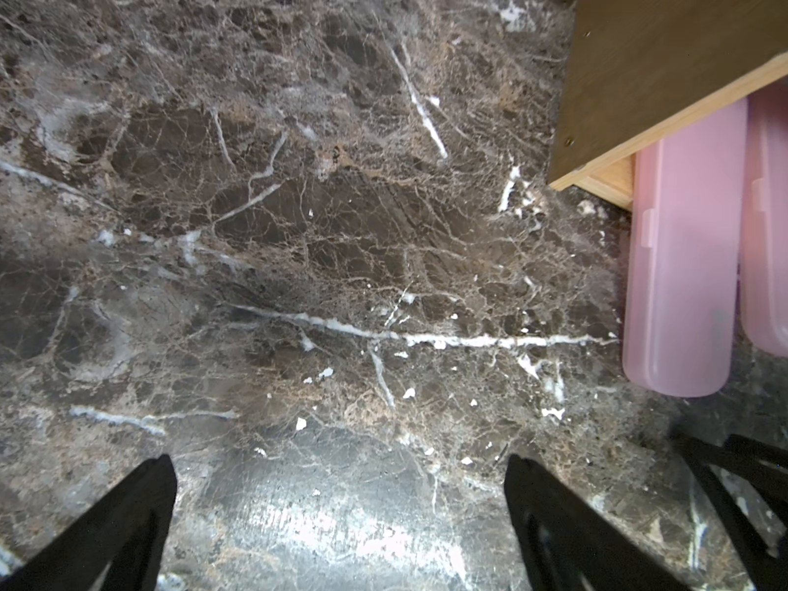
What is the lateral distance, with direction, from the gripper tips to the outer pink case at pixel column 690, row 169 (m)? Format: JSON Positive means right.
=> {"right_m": 0.231}
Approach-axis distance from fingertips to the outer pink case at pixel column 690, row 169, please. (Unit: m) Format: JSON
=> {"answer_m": 0.168}
